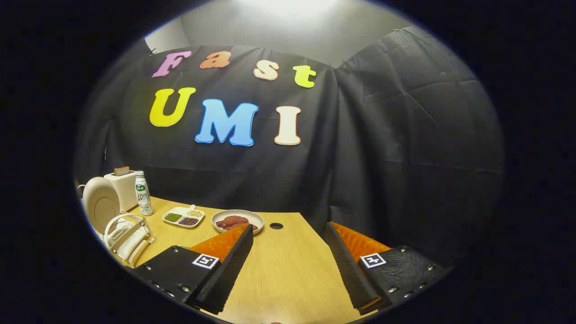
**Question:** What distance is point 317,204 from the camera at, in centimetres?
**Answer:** About 94.3 cm

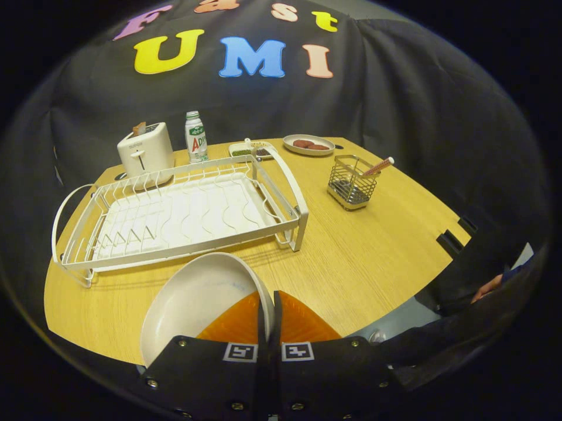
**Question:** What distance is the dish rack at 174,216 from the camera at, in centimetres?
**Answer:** About 35.0 cm

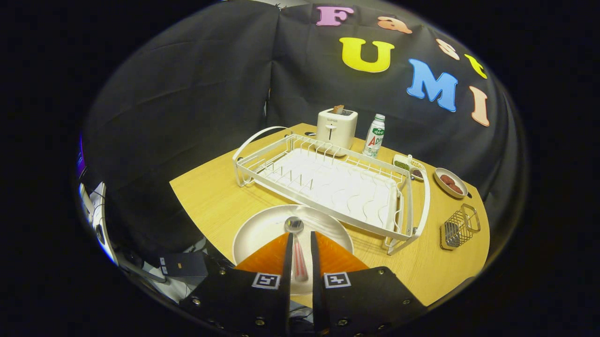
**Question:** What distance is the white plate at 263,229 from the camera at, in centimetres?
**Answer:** About 25.8 cm

